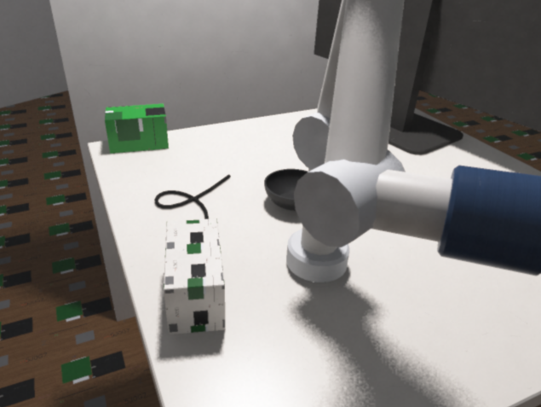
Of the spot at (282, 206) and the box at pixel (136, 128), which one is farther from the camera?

the box at pixel (136, 128)

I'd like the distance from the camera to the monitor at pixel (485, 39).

80.0 cm

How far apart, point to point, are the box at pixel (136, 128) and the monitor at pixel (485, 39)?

65.0 cm

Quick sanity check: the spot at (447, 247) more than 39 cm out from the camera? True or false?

false

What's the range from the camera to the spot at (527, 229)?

28.9 cm

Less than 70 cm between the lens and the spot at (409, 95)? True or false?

false

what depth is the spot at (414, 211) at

32.1 cm

